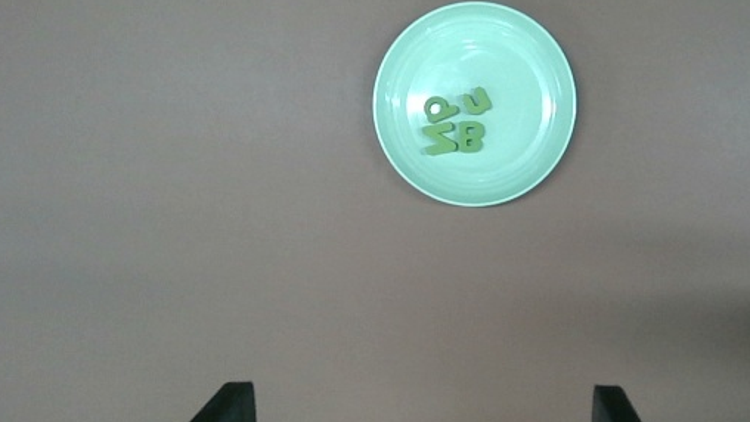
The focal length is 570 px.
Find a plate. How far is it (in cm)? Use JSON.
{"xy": [476, 90], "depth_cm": 58.0}
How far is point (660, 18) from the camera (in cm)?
57.2
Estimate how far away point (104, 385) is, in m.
0.629
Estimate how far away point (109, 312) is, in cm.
62.2
